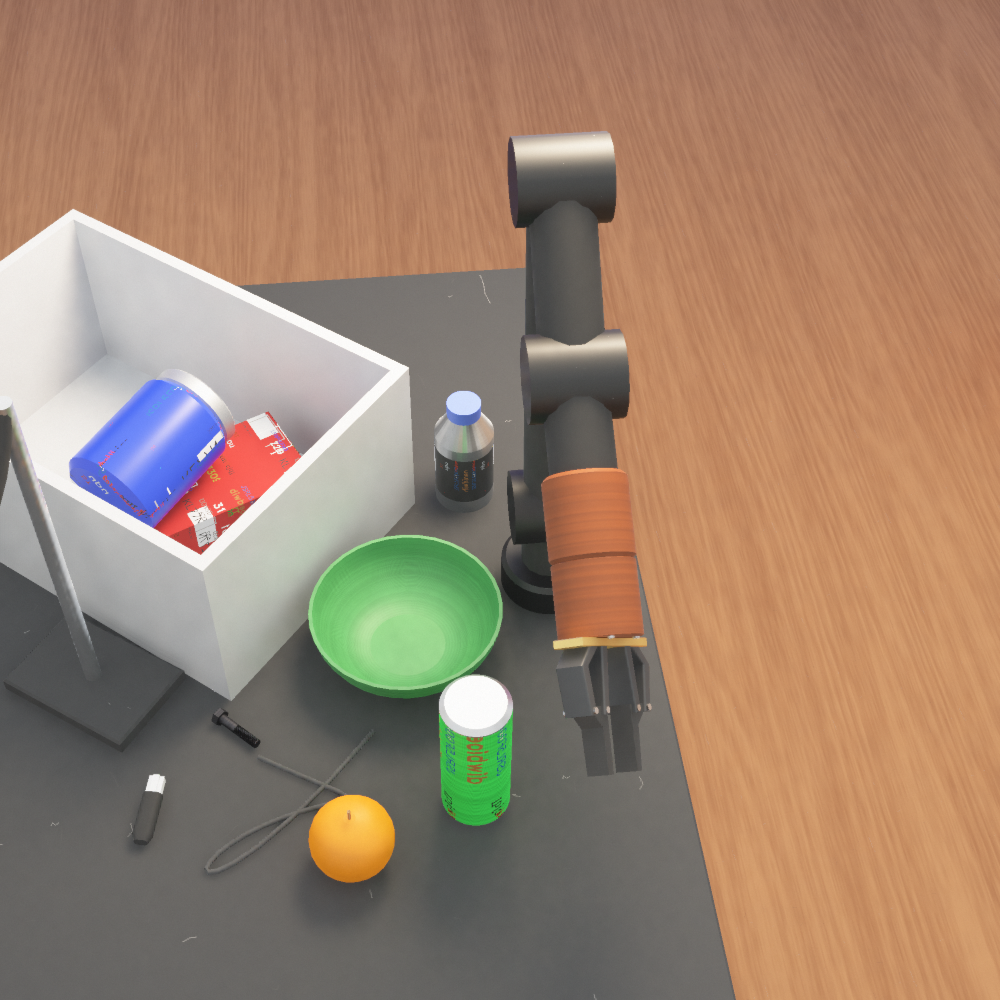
The spot at pixel [670, 395] lies at roughly 2.43 meters from the camera.
The straight-line distance between the can at pixel [475, 749] and the bowl at pixel [405, 615] is 0.24 meters.
Checking the can at pixel [475, 749] against the spot at pixel [871, 475], the farther from the camera turns out to be the spot at pixel [871, 475].
When the spot at pixel [350, 157] and the plug at pixel [149, 810] are compared by distance to the camera, the closer is the plug at pixel [149, 810].
